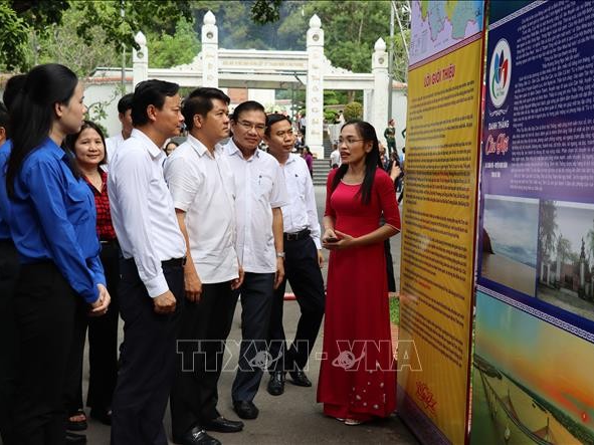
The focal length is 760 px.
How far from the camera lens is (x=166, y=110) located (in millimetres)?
3418

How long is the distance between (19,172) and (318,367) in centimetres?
316

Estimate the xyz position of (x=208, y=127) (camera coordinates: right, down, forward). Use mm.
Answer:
(-451, -487, 3857)

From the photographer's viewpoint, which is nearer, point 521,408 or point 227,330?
point 521,408

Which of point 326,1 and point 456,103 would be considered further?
point 326,1

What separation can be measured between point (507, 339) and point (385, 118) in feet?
103

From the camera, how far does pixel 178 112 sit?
11.5ft

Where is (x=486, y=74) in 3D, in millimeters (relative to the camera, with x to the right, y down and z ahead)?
(791, -615, 3143)

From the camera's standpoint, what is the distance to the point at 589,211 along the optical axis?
238 centimetres

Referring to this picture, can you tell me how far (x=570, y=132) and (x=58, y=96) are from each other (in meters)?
1.84

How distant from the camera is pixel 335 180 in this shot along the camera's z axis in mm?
4585

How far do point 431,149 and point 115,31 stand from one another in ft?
33.3

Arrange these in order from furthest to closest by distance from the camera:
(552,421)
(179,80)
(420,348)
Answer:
1. (179,80)
2. (420,348)
3. (552,421)

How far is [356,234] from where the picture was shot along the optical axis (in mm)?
4319

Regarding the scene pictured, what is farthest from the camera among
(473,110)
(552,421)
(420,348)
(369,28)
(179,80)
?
(369,28)

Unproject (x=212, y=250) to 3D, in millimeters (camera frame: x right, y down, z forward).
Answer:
(-427, 142, 3820)

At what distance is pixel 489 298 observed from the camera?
3173 mm

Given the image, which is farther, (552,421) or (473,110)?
(473,110)

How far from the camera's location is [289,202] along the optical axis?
4961 mm

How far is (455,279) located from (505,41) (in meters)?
1.12

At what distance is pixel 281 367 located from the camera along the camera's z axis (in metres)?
4.95

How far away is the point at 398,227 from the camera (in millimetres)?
4259

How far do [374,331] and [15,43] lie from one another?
7305 millimetres
